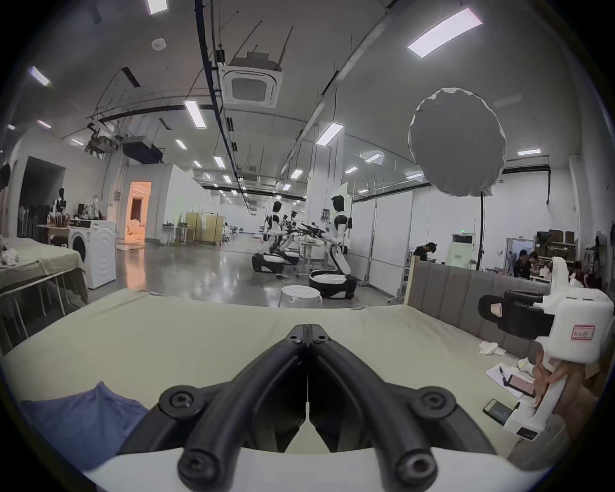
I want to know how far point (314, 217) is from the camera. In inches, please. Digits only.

234.7

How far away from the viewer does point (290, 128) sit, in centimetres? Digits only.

596.4

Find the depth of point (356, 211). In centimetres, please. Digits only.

416.2

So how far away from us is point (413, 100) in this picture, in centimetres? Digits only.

343.0

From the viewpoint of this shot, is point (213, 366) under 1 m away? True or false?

True.

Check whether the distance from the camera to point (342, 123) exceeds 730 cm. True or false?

False.

